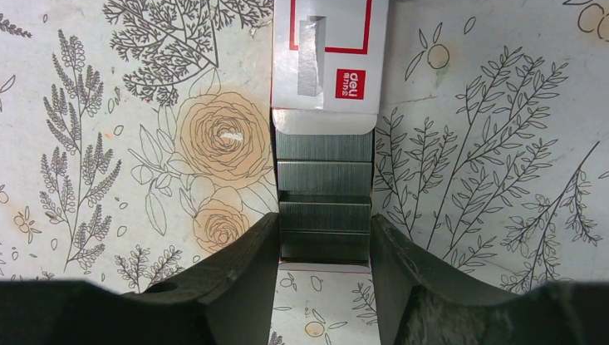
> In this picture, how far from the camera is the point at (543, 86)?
The depth is 0.125 meters.
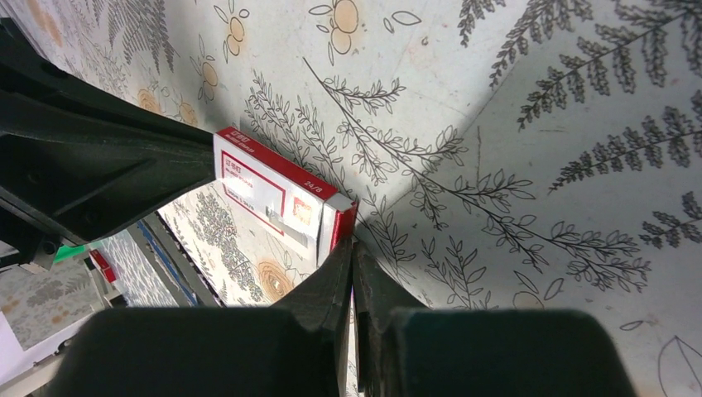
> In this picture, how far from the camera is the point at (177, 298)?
The depth is 0.401 meters.
